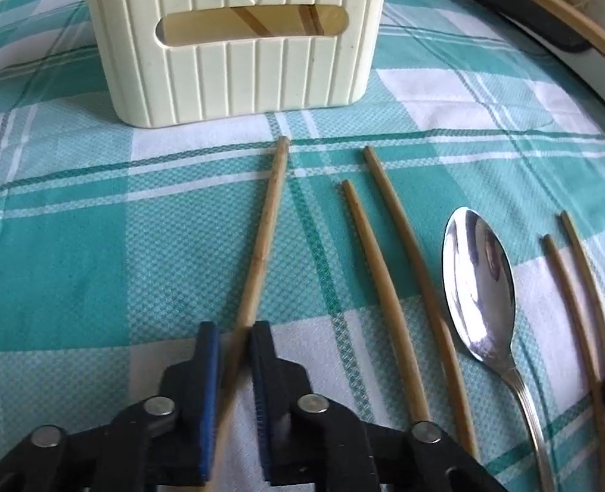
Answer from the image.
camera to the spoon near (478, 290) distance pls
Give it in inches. 5.3 in
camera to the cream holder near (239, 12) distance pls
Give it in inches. 5.9 in
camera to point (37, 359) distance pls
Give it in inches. 4.2 in
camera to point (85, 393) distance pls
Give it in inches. 4.2 in
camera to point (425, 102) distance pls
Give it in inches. 9.3 in
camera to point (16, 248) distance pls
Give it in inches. 5.2 in
